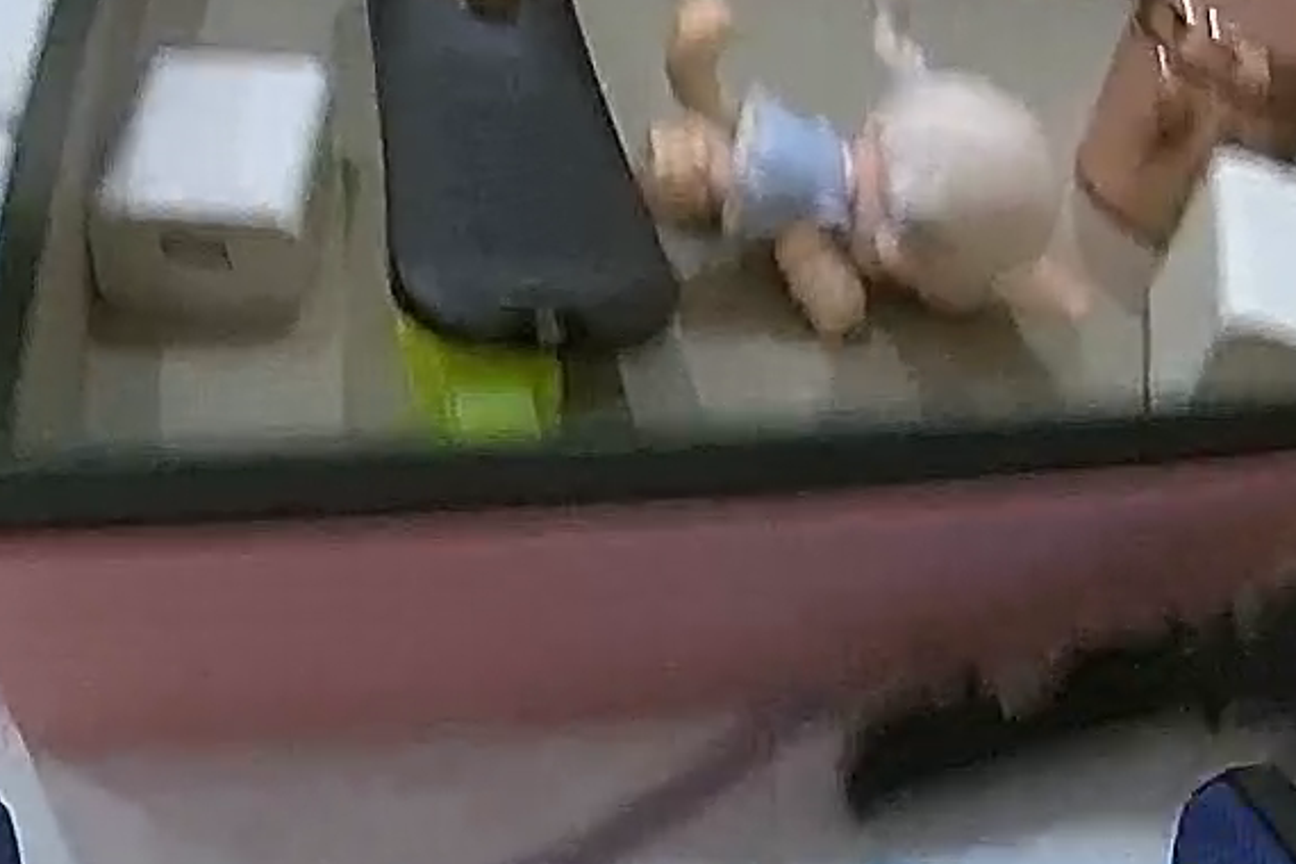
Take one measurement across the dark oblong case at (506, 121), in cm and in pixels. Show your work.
True span ≈ 4.2 cm
Endpoints: (380, 134), (611, 111)
Span in the image = √((611 − 380)² + (134 − 111)²) = 232 px
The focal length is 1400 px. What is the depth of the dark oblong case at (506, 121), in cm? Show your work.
Depth = focal length × true span ÷ span in the image = 1400 × 4.2 ÷ 232 = 25.3 cm
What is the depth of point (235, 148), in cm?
24.0
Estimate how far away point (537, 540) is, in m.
0.16
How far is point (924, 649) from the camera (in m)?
0.20
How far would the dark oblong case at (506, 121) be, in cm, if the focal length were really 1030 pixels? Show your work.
Depth = focal length × true span ÷ span in the image = 1030 × 4.2 ÷ 232 = 18.6 cm
